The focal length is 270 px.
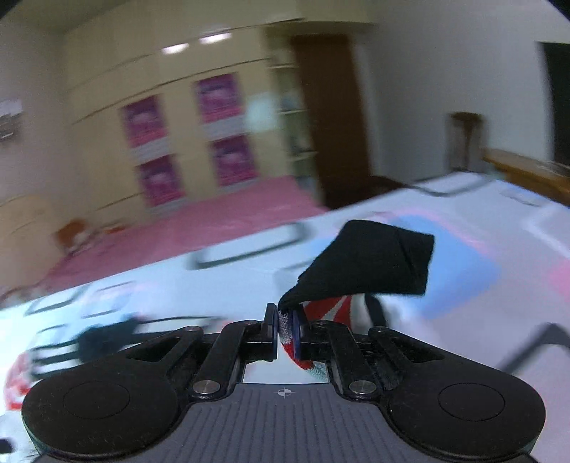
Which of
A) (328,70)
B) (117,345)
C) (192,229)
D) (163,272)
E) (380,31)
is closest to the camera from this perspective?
(117,345)

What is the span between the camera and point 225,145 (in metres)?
2.303

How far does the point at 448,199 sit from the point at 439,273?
0.279 meters

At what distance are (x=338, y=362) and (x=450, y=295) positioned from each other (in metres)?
0.288

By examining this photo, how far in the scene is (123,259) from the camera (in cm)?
137.8

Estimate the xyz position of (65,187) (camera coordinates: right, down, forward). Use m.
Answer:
(-1.861, -0.493, 1.646)

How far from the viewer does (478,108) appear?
1411mm

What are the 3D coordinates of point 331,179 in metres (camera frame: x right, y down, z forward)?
(0.557, -0.797, 3.129)

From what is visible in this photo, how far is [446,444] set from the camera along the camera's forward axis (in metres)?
0.033

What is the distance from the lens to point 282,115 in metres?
2.566

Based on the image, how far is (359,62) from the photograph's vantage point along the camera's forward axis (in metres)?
2.597

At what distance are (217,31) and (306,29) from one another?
1003mm

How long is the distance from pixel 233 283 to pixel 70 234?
191.2cm

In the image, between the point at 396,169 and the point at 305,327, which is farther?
the point at 396,169

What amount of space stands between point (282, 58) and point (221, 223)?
2.187 metres

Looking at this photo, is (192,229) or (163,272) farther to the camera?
(192,229)

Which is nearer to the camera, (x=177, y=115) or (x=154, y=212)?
(x=177, y=115)

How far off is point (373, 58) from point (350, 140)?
1088mm

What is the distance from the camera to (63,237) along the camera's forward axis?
4.834 ft

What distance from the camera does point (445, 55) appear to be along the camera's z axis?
145.5 cm

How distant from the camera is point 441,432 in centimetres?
3.7

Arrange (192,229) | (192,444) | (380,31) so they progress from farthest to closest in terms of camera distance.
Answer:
(380,31) > (192,229) > (192,444)

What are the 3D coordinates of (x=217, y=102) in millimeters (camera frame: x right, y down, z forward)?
(-619, -1300, 2112)
